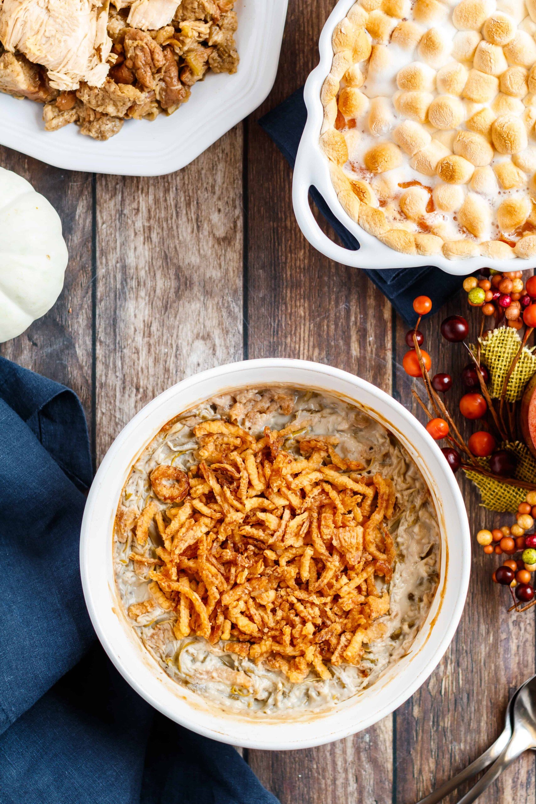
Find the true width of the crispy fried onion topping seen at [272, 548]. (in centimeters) 13.6 centimetres
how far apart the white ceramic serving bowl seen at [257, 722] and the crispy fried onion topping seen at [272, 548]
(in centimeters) 9.7 centimetres
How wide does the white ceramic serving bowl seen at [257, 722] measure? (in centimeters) 21.1 centimetres
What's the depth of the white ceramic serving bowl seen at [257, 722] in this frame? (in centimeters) 52.6 centimetres
